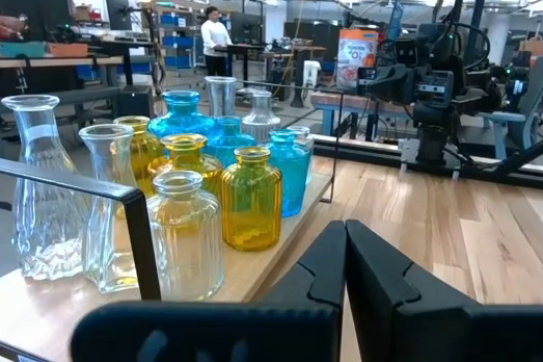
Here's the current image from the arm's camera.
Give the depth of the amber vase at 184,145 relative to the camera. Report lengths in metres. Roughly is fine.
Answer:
0.33 metres
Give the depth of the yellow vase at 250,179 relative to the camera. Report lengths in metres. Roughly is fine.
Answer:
0.32 metres
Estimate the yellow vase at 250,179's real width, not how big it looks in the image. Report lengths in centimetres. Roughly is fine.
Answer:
6 centimetres
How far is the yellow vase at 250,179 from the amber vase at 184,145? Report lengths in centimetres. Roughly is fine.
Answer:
7 centimetres
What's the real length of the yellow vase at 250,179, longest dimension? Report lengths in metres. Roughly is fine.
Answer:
0.10 metres
